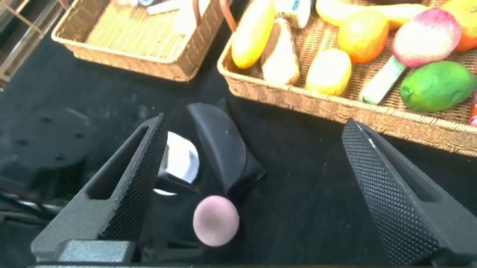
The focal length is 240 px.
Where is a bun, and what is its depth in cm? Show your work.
Pixel: (216, 219)
Edges: (216, 195), (216, 246)
Span in the image = 246 - 195 = 51 px
Physical span ~ 7.0 cm
Distance = focal length * physical span / span in the image = 240 * 7.0 / 51 = 32.9 cm
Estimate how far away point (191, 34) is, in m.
0.452
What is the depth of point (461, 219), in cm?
7.3
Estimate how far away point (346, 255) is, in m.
0.311
